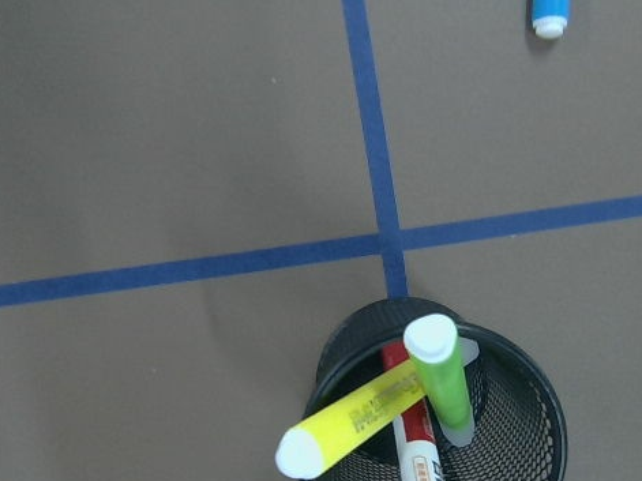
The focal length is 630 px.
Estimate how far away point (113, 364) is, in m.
0.294
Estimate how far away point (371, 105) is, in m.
0.286
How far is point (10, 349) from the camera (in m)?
0.290
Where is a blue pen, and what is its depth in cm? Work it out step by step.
Position in the image: (551, 3)
Edge pixels: (532, 8), (569, 8)
Span in the image = 569 - 532 = 37 px
Physical span ~ 1.6 cm
Distance = focal length * physical span / span in the image = 630 * 1.6 / 37 = 27.2 cm
